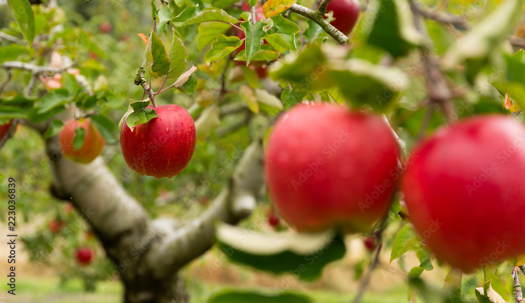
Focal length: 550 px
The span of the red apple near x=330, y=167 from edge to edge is 7.6 centimetres.
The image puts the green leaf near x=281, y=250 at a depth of 30.9 centimetres.
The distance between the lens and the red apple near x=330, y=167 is 30.7 centimetres.
